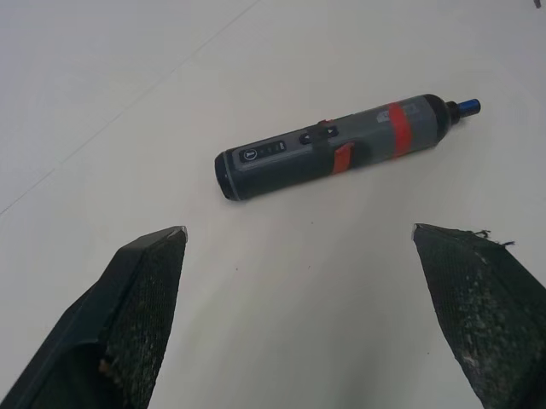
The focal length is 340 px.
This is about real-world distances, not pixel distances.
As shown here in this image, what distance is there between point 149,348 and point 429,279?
0.243 ft

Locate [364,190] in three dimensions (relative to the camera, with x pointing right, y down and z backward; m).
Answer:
(0.059, -0.010, -0.225)

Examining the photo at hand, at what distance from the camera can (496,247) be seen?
73mm

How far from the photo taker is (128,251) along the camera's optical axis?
0.073m

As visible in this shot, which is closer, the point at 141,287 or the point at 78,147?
the point at 141,287

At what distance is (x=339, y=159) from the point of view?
0.214m

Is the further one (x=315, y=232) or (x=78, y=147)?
(x=78, y=147)

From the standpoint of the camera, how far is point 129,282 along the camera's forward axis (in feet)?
0.211

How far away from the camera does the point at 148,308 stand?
72mm

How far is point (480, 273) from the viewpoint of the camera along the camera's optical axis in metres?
0.070

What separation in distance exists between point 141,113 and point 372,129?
189mm

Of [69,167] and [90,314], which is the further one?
[69,167]

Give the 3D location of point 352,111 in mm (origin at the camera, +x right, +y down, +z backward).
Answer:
(57, -70, -252)

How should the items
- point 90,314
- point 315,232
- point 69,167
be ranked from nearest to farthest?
point 90,314, point 315,232, point 69,167

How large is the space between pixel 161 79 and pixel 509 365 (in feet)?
1.017

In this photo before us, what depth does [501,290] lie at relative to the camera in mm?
64

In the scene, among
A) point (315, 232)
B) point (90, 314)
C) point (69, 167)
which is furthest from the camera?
point (69, 167)

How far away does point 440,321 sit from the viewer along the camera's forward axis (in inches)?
3.43

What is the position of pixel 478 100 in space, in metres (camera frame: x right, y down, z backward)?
(0.147, -0.077, -0.245)

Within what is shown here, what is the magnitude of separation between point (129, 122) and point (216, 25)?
0.433 ft

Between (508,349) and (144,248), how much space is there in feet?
0.244

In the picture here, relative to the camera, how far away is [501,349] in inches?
2.53
